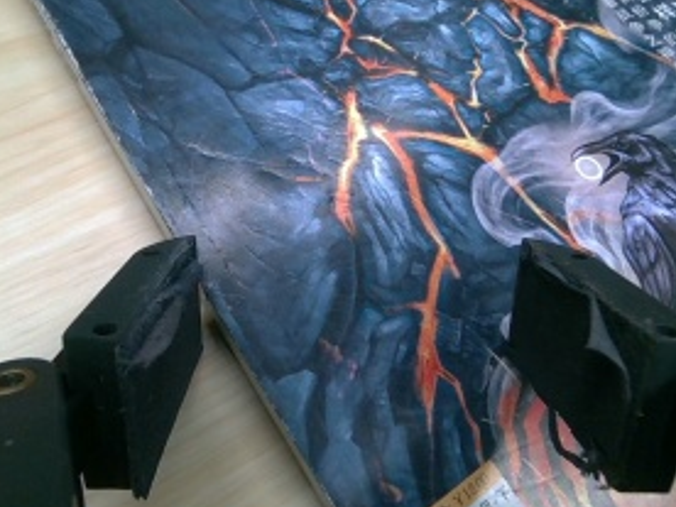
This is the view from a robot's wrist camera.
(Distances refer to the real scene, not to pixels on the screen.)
Say how far point (x=611, y=295) is from point (x=400, y=476). Answer: Roughly 43 millimetres.
Roughly how far is point (x=540, y=251) from point (x=527, y=30) in the actual scene? Answer: Roughly 105 millimetres.
the depth at point (x=527, y=30)? Answer: Roughly 170 millimetres.
